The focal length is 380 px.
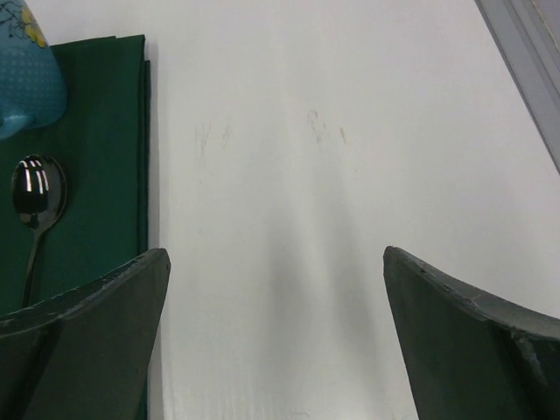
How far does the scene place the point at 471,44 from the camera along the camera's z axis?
32.9 cm

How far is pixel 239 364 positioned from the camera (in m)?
0.23

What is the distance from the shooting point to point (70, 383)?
7.9cm

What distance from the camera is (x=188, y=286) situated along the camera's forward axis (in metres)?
0.25

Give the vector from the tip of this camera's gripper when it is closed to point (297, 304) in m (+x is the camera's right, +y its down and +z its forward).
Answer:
(0.013, 0.043, 0.094)

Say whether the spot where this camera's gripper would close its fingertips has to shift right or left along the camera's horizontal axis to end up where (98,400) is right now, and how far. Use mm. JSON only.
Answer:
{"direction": "left", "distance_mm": 42}

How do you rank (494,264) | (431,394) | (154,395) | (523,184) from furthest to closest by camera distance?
(523,184) > (494,264) > (154,395) > (431,394)

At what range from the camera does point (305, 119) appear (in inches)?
11.89

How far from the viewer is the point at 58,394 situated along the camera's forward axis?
7.5 cm

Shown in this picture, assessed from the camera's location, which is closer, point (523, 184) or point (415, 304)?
point (415, 304)

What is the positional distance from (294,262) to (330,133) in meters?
0.11

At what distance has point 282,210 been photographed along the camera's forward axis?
0.27 m

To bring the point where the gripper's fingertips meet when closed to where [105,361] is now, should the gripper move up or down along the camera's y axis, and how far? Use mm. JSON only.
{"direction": "down", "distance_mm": 21}

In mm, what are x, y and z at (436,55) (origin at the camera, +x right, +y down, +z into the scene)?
(135, -133, 326)

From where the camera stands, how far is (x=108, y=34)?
350 mm

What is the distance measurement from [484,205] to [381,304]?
0.11 meters

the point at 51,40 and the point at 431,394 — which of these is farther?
the point at 51,40

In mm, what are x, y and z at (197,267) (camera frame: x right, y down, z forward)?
(-56, 39, 255)

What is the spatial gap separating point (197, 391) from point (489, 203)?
0.761 feet

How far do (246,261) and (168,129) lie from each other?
0.13m

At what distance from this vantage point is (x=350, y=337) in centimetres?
23.4

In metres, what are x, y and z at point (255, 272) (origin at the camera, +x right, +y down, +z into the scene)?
(-0.016, 0.042, 0.253)

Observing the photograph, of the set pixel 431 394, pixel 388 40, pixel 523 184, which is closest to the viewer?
pixel 431 394

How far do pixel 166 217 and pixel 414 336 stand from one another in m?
0.20

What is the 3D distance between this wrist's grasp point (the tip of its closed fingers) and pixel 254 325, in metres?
0.11

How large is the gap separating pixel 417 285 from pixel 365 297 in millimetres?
135

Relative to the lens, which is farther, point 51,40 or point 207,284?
point 51,40
